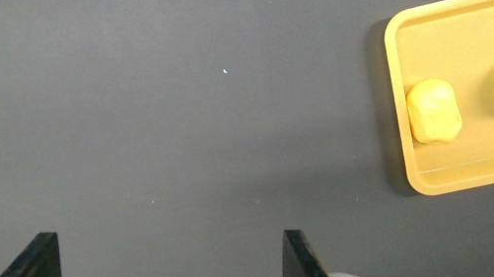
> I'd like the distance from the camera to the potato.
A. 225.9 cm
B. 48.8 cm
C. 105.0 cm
B.
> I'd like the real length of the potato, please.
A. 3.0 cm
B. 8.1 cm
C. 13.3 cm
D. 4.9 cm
B.
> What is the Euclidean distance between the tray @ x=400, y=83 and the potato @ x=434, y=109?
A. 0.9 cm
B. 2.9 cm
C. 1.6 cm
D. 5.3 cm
D.
